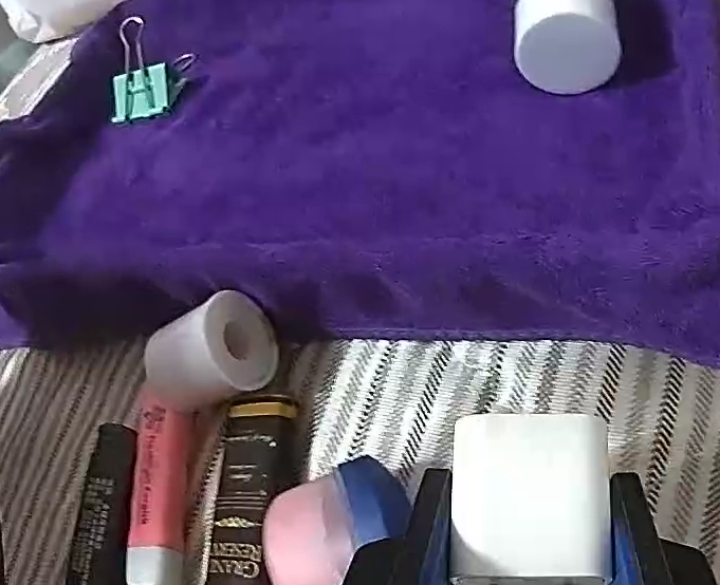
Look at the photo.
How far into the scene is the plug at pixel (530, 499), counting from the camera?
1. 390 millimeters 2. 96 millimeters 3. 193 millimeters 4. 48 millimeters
2
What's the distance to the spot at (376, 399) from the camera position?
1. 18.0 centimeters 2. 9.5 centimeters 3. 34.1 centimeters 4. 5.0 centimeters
1
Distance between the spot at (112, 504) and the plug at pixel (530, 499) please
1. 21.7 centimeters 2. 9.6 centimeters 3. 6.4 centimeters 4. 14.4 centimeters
4
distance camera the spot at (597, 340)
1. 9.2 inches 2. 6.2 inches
2
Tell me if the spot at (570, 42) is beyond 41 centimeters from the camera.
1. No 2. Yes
1
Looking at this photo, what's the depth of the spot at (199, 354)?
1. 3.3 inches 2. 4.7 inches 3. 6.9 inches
3
